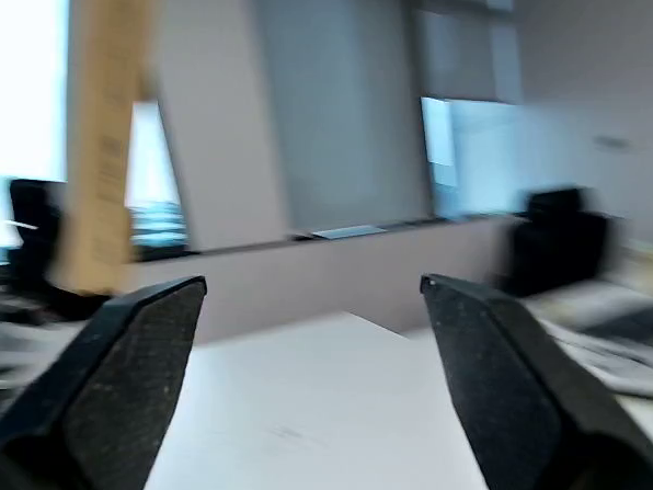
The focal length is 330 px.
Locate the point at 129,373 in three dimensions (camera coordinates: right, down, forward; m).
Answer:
(-0.037, 0.024, 0.062)

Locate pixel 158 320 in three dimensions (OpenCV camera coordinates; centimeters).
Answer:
(-3.7, 1.7, 7.2)

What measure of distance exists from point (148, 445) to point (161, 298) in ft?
0.10

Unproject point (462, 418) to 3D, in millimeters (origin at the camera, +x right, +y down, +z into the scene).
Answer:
(32, 41, 77)

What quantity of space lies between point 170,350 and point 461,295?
0.07 meters

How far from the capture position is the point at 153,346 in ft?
0.23

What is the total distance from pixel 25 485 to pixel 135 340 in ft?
0.09

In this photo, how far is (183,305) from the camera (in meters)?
0.08

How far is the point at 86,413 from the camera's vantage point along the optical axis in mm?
50

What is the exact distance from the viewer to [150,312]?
0.07 meters

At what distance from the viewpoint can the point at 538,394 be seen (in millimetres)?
54

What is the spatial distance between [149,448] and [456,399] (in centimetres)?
7.1

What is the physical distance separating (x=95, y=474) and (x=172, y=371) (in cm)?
2.7

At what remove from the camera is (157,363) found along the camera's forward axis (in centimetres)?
7.1

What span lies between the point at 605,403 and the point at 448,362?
3.7 centimetres

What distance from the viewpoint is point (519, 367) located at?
0.06 meters

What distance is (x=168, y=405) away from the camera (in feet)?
0.25

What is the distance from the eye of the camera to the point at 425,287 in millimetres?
98
